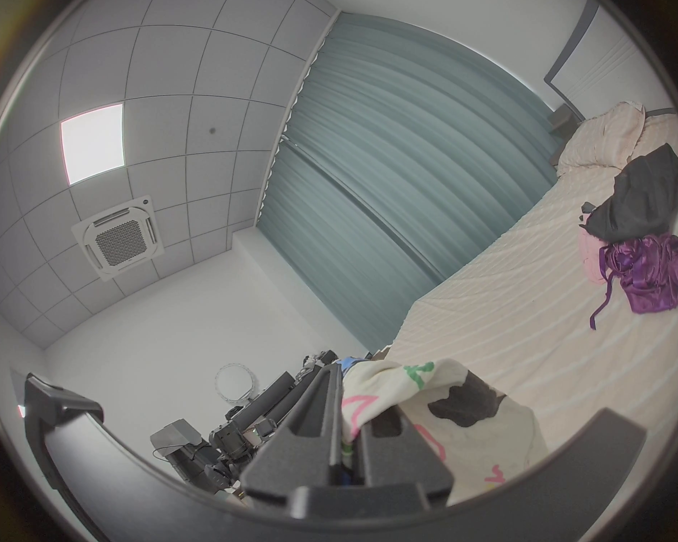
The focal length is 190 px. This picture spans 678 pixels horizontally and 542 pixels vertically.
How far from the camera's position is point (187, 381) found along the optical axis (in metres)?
1.709

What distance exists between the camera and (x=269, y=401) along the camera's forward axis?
1.729 meters

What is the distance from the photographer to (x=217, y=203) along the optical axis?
216.7 cm

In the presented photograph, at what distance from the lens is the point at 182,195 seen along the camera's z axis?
1675mm

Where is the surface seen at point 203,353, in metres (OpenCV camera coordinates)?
(-1.775, 1.083, 2.000)

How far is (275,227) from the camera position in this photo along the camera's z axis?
9.329ft

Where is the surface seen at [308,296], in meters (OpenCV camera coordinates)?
(-0.464, 0.390, 2.809)

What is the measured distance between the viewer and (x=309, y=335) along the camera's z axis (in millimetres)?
2624

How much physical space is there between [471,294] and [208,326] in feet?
9.634

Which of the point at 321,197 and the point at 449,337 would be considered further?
the point at 321,197

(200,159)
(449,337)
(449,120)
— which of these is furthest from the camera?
(200,159)

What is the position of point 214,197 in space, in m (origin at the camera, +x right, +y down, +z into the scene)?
(-1.629, -0.951, 2.072)

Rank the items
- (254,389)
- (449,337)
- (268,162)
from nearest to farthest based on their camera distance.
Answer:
(449,337)
(254,389)
(268,162)

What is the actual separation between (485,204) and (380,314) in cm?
163.7

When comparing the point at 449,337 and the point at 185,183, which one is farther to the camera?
the point at 185,183

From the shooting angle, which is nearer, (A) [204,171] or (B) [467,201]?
(B) [467,201]

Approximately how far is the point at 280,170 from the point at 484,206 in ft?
7.923

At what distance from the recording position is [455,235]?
1.418 metres

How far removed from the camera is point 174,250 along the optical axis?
6.827 ft

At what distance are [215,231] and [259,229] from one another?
800 millimetres

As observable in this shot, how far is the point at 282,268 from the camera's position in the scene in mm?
2894

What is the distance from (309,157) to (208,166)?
118.8cm

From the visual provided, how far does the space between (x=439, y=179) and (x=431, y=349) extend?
4.266ft
